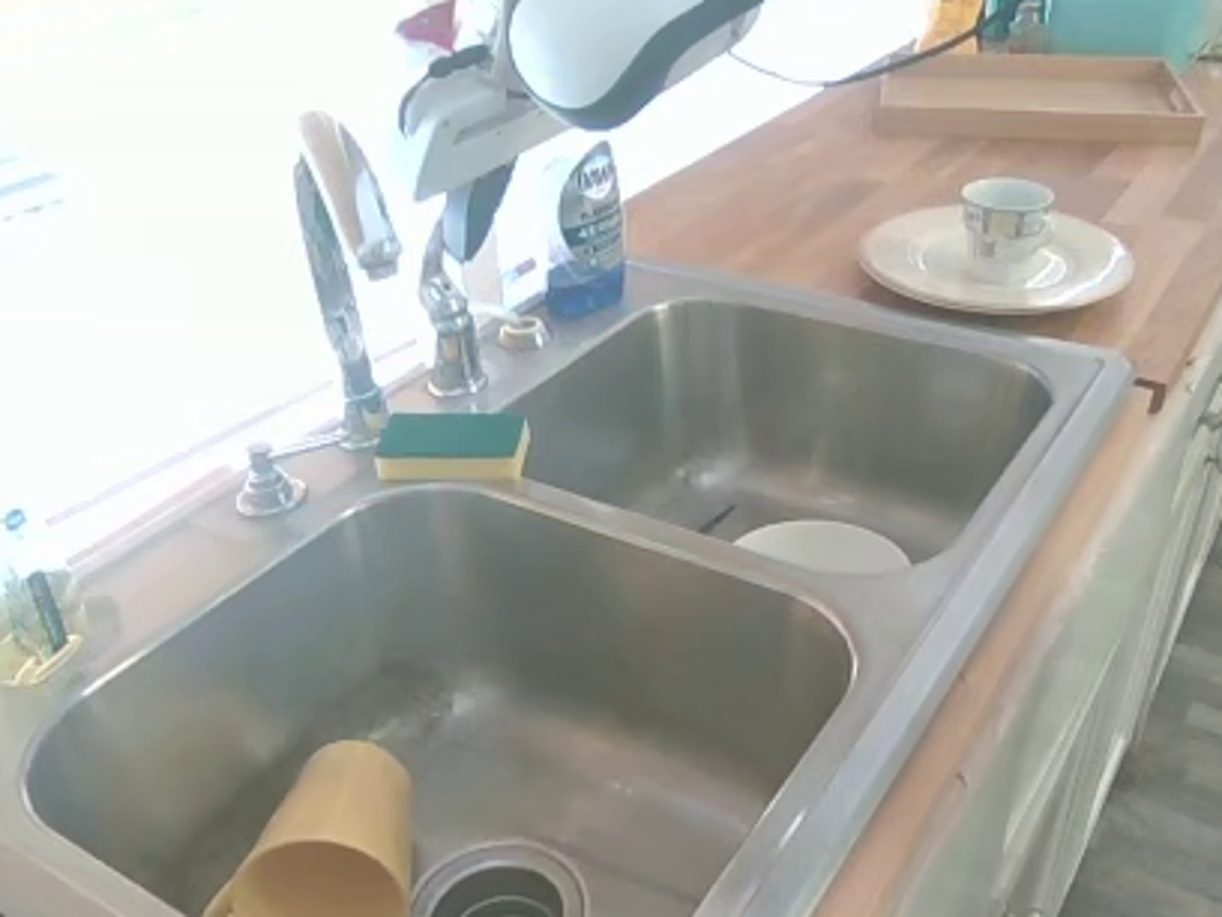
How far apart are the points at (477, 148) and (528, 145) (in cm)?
6.3
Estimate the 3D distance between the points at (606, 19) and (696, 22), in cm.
4.6
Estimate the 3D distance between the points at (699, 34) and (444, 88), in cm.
20.9
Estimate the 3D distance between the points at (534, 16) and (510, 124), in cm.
19.5
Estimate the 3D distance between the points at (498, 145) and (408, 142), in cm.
8.4
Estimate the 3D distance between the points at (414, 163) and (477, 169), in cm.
7.0
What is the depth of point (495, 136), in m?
0.79
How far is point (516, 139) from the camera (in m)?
0.81
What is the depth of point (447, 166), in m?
0.76
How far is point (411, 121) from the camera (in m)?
0.72
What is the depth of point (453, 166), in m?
0.77
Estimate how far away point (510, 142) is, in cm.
80.9
